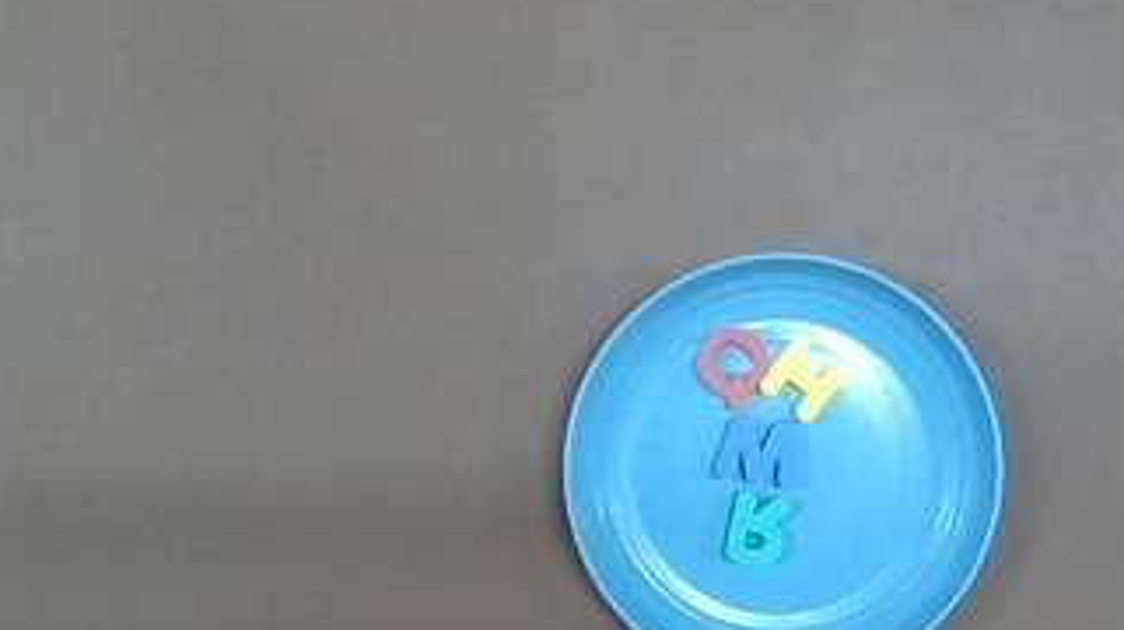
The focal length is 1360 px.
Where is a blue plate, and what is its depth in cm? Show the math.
Position in the image: (891, 568)
Edge pixels: (565, 470), (1003, 470)
Span in the image = 1003 - 565 = 438 px
Physical span ≈ 19.8 cm
Depth = focal length · physical span / span in the image = 1360 · 19.8 / 438 = 61.5 cm
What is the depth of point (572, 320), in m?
0.631
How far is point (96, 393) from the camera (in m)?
0.640
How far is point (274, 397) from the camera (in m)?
0.637
